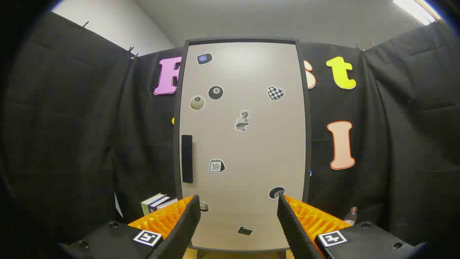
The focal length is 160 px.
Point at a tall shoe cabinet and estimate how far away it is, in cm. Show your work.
Location: (244, 146)
Edge pixels: (191, 145), (306, 145)
Span in pixels = 306 - 191 = 115 px
True span ≈ 32.6 cm
Distance from the camera = focal length × true span / span in pixels = 160 × 32.6 / 115 = 45.4 cm
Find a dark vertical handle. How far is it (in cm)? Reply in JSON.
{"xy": [187, 158], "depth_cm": 43.5}
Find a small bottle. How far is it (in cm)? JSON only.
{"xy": [351, 215], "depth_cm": 67.8}
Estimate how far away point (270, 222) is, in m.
0.434
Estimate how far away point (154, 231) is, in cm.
7.3
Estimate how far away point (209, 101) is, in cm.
45.3
